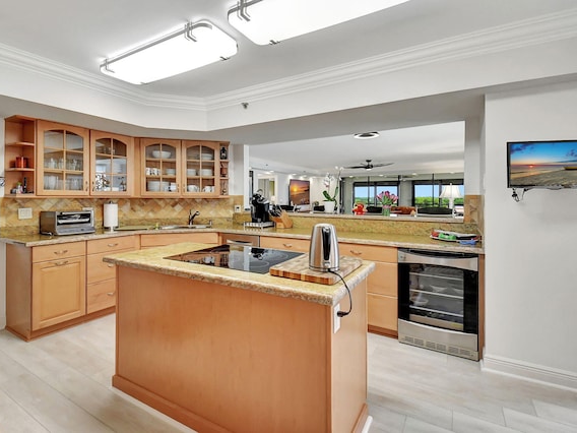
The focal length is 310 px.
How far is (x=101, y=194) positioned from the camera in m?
3.60

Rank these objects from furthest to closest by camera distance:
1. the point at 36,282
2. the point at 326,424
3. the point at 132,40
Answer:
1. the point at 36,282
2. the point at 132,40
3. the point at 326,424

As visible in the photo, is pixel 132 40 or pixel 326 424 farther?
pixel 132 40

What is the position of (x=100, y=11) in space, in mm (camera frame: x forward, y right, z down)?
(1955, -1186, -1288)

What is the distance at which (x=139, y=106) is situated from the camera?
3.35 m

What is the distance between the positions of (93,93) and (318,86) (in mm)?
2126

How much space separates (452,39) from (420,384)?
2.45 meters

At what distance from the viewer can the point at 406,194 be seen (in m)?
13.3

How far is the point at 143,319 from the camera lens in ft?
6.38

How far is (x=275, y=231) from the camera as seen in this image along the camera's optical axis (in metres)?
3.84

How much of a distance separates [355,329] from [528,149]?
66.7 inches

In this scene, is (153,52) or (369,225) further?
(369,225)

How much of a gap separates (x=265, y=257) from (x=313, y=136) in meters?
2.48

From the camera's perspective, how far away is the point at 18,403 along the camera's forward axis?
193cm

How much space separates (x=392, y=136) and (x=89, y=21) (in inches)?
189

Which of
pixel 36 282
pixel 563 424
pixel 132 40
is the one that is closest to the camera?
pixel 563 424

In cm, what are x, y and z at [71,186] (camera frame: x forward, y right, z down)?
(339, -237, -33)

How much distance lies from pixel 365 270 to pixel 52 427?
1.94m

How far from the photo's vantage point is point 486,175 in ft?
7.83

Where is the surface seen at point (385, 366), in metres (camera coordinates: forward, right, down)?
(2.43, 0.75, 1.16)

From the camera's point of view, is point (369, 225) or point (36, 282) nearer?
point (36, 282)

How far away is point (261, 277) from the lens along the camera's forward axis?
4.89 ft

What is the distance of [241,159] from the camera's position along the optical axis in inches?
181
